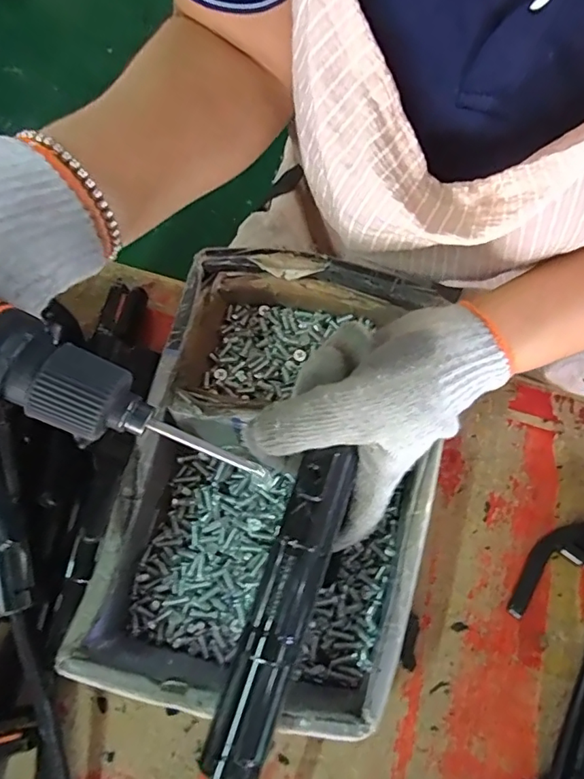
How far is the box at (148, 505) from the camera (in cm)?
31.0
